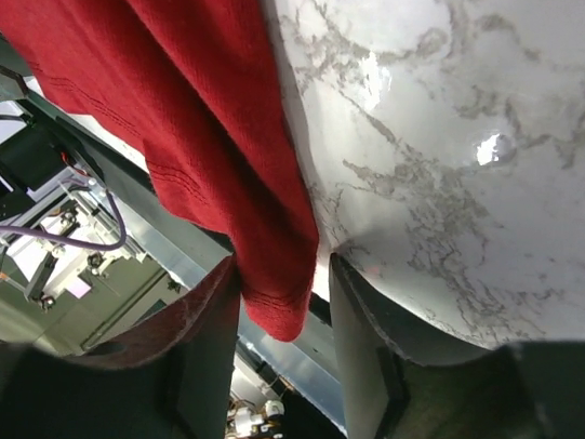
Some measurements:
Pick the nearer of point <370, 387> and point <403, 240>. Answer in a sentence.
Weighing point <370, 387> against point <403, 240> for camera distance, the nearer is point <370, 387>.
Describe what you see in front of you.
A piece of red fabric with stitched hems hangs over the edge of a white, grey-veined marble-look surface, with its tip between my dark gripper fingers. Beyond the edge, on the left, there is a cluttered area with metal parts and a purple cable.
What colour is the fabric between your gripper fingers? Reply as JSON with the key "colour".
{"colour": "red"}
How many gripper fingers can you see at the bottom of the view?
I can see two gripper fingers.
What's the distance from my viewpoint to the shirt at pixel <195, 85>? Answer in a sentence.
The shirt at pixel <195, 85> sits 3.8 inches from the camera.
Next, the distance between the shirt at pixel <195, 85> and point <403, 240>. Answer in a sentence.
Going straight from the shirt at pixel <195, 85> to point <403, 240> covers 2.5 inches.
